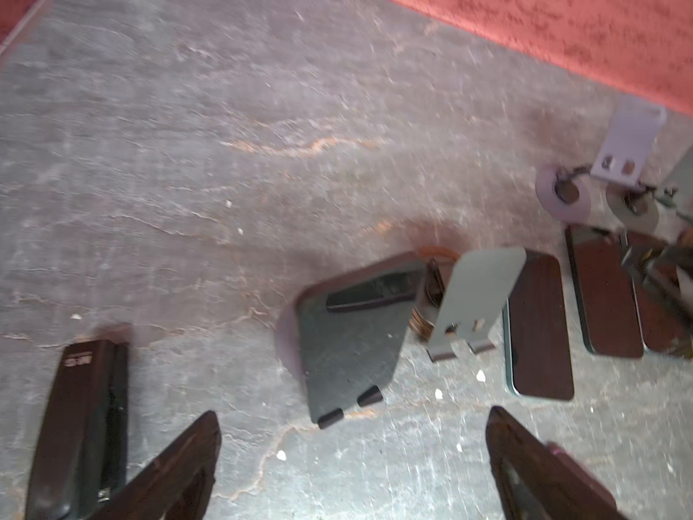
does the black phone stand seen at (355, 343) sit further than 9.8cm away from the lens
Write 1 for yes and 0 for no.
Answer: 1
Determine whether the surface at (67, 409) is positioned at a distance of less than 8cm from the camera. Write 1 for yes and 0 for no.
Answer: 0
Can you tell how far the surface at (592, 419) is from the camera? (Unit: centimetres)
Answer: Roughly 29.0cm from the viewpoint.
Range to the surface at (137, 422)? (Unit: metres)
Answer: Its depth is about 0.221m.
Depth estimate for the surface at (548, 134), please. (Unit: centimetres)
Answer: The surface at (548, 134) sits about 41.0cm away.
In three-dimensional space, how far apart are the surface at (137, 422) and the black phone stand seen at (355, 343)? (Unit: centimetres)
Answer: About 17.9cm, straight-line.
